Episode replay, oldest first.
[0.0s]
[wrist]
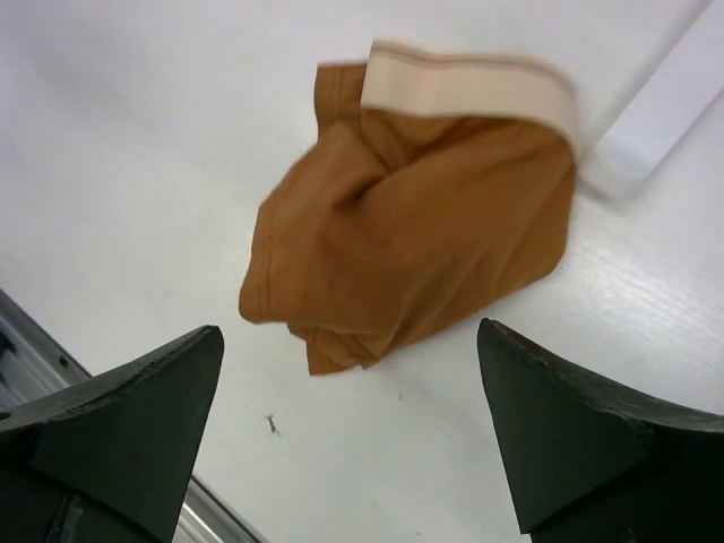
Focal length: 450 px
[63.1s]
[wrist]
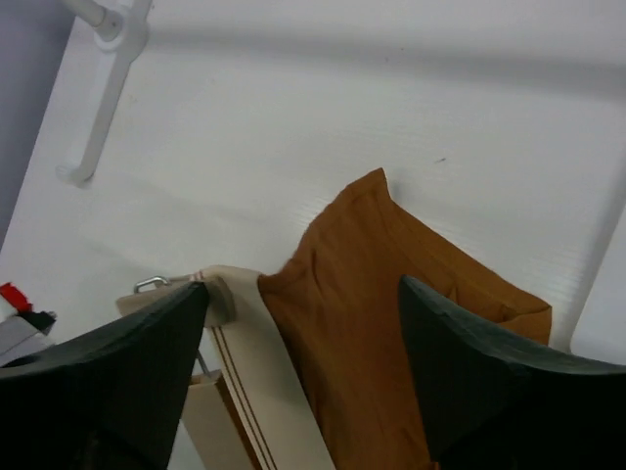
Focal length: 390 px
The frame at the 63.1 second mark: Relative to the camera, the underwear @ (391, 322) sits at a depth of 28.2 cm.
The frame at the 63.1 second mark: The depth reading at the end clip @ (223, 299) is 15.2 cm.
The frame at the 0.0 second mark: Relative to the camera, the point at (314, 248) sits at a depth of 22.3 cm.
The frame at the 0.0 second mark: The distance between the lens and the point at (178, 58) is 32.3 cm.
